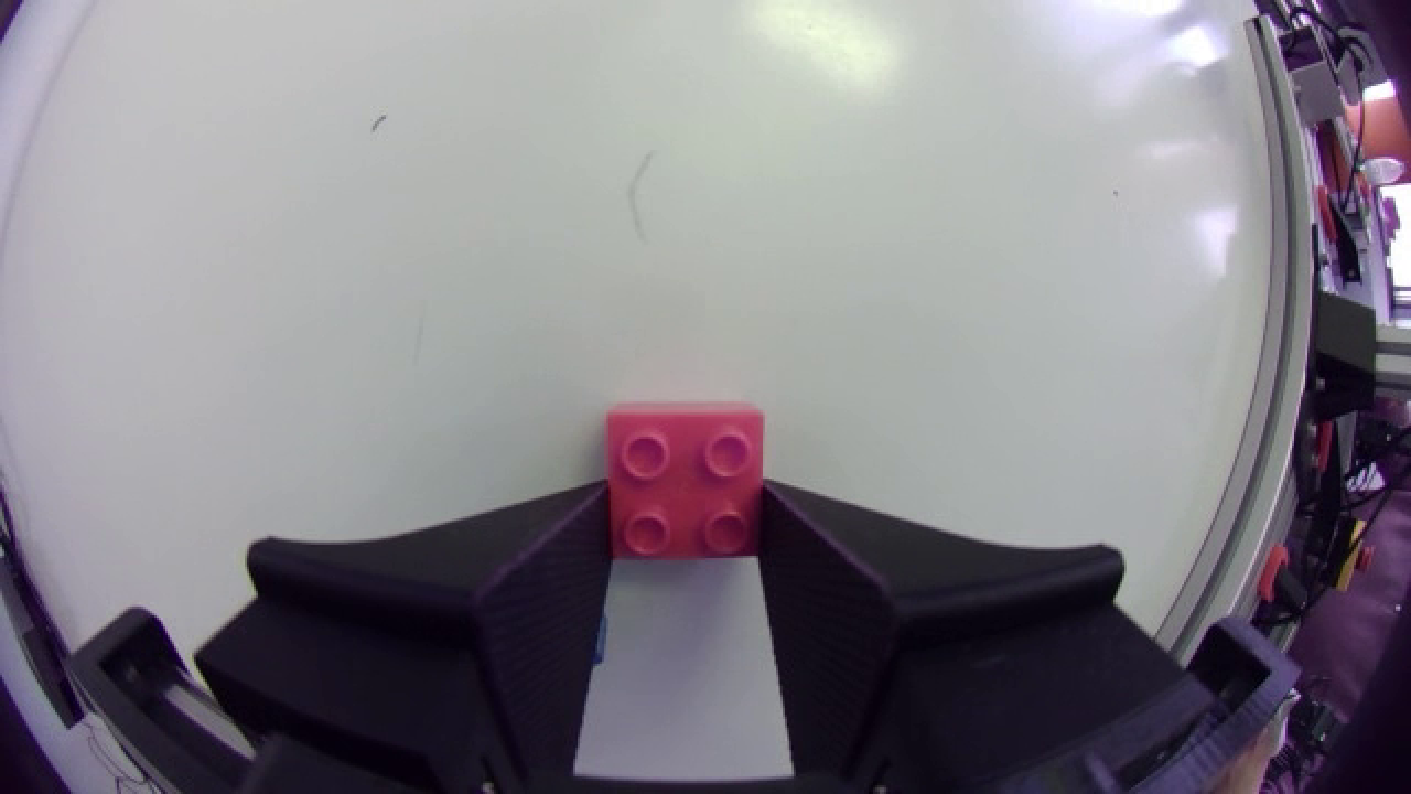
The small red brick is roughly 3.1 centimetres across.
In camera coordinates, the small red brick has a depth of 9.8 centimetres.
